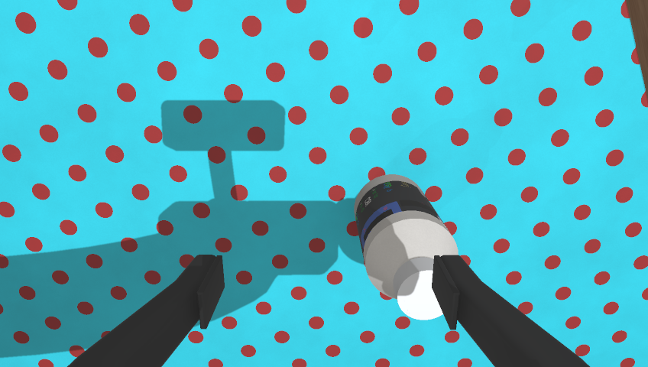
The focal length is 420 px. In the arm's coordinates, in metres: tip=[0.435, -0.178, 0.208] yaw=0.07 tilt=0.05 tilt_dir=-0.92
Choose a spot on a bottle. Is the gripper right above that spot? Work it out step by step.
Bottle: pixel (402, 242)
Where the gripper would land: (322, 158)
Gap right in the image ~ 0.042 m
Gap up in the image ~ -0.023 m
Image right, in the arm's axes = (cos(yaw), sin(yaw)) = (cos(0.07), sin(0.07)) = (0.998, 0.070)
Image up, in the arm's axes = (-sin(yaw), cos(yaw)) = (-0.070, 0.998)
Move = gap right * image right + gap up * image up = 0.042 * (0.998, 0.070) + (-0.023) * (-0.070, 0.998) = (0.044, -0.020) m
New position = tip + move = (0.435, -0.178) + (0.044, -0.020) = (0.479, -0.198) m
Length of the move = sqrt(0.044**2 + (-0.020)**2) = 0.048 m
Lined up (within 0.02 m)? 0.048 >= 0.02, so no
